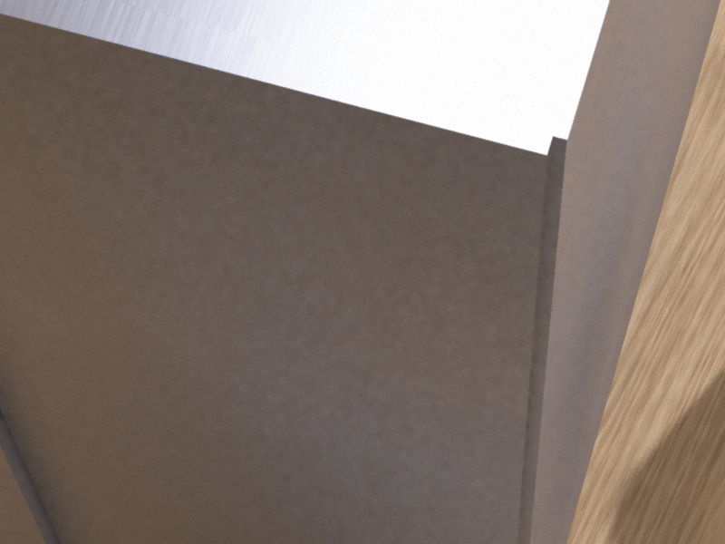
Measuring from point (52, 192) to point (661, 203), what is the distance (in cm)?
56.1

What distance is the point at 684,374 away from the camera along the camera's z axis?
4.077ft

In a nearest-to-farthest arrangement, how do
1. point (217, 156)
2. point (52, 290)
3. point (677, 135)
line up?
point (217, 156)
point (52, 290)
point (677, 135)

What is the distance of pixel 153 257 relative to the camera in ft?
2.503

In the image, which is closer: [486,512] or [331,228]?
[331,228]

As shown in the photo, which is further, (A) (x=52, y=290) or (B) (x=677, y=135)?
(B) (x=677, y=135)

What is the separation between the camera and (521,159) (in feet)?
2.074

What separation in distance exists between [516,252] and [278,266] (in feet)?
0.278

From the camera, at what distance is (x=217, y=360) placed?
0.827 metres

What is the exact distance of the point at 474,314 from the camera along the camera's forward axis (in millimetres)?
730

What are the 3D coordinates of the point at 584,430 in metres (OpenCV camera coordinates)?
(0.091, 0.065, 1.100)

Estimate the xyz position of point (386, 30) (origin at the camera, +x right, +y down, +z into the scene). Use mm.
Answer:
(6, -58, 640)

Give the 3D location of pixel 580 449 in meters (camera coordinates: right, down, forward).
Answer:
(0.090, 0.073, 1.105)

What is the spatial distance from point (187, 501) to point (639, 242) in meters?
0.260

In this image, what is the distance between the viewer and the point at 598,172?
2.517 feet

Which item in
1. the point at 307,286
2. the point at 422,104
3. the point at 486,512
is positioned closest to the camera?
the point at 422,104

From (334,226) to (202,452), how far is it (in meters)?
0.234

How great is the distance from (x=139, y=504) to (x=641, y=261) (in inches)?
12.04

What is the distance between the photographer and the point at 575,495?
1178 millimetres

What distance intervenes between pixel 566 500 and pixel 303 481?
0.720ft

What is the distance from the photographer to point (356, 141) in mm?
651

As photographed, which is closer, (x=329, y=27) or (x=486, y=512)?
(x=329, y=27)

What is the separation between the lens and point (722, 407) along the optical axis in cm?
123.6
